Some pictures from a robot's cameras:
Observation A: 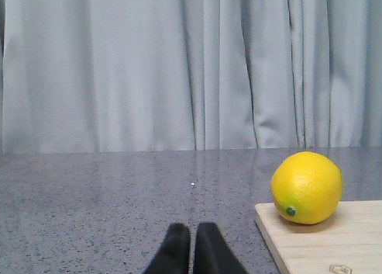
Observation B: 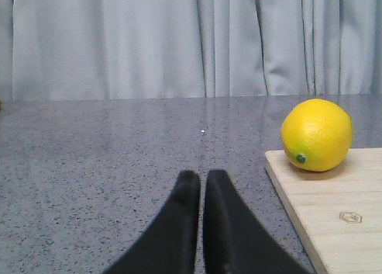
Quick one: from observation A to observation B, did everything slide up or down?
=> Up.
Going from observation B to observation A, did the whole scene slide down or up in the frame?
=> Down.
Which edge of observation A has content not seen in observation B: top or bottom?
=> Top.
